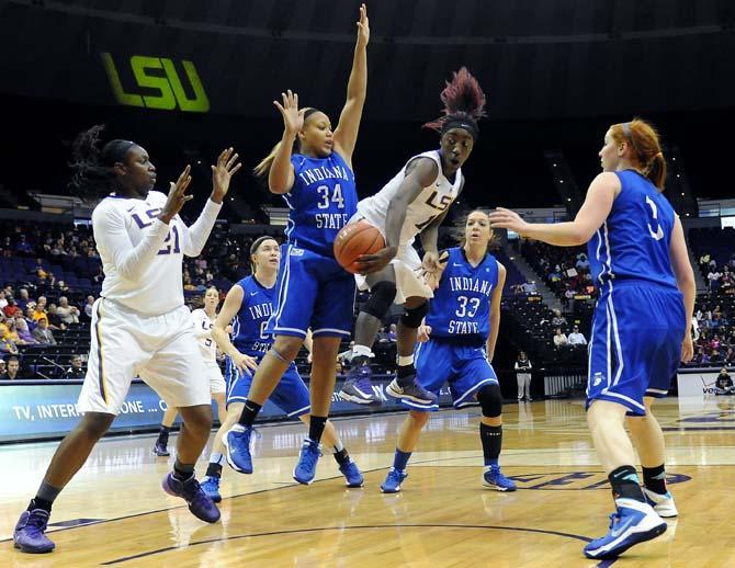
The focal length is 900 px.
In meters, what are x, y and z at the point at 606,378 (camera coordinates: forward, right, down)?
(4.17, 1.10, 0.44)

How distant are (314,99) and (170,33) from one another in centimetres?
443

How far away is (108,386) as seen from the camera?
15.5 feet

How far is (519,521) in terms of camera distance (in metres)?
5.02

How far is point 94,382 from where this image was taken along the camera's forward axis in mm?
4734

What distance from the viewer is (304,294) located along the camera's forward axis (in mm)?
5504

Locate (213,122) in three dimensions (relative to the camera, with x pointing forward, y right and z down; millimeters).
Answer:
(26656, -4554, -4781)

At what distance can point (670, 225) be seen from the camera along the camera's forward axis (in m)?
4.50

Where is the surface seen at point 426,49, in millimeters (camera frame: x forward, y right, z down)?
(26109, 1699, -6779)

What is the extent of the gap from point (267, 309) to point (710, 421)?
8320mm

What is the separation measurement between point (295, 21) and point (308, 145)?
20.5 meters

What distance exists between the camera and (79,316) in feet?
59.8

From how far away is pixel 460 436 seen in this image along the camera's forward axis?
12.1 meters

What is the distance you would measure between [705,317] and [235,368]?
2093 centimetres

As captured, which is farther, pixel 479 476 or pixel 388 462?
pixel 388 462

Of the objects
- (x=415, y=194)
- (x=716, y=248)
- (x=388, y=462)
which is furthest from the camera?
(x=716, y=248)

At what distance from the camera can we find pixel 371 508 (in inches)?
225

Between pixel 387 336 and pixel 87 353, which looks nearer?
pixel 87 353

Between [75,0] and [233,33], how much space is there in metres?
4.26

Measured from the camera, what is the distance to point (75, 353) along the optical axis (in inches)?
587

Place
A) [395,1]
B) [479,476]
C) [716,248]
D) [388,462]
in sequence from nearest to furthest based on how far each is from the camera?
[479,476] → [388,462] → [395,1] → [716,248]

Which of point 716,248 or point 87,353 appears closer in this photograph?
point 87,353

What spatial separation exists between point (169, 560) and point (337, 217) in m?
2.34
